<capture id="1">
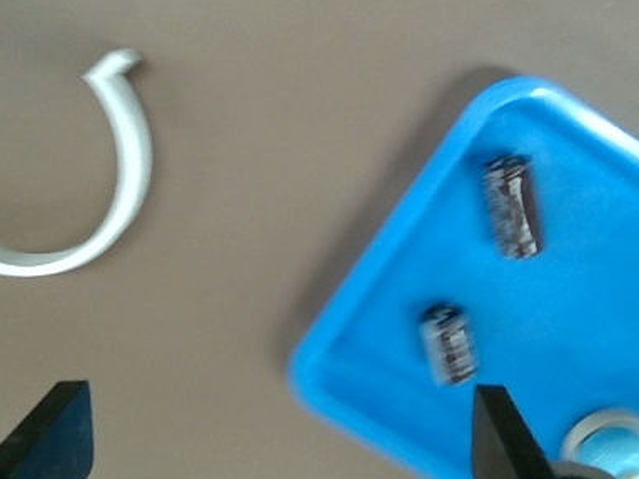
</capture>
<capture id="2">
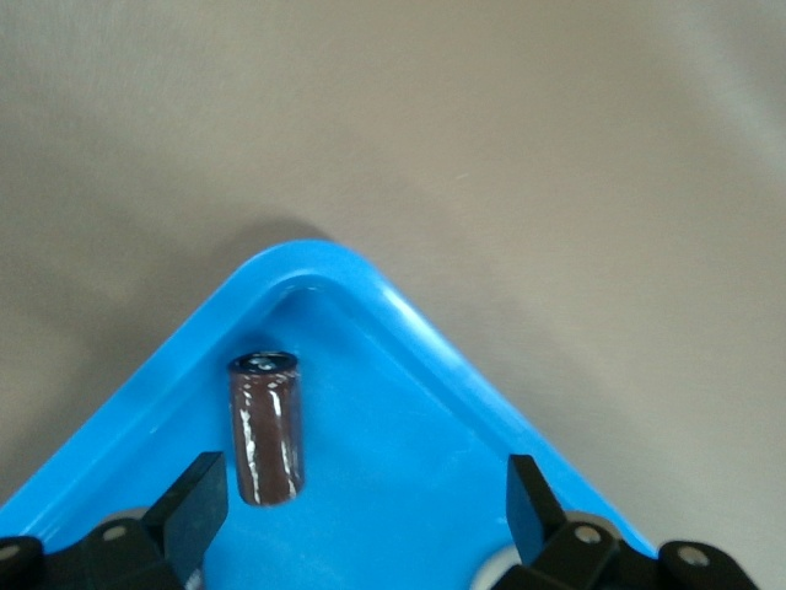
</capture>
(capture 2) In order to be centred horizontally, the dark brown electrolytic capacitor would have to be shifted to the right.
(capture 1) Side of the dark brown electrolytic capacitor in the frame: right.
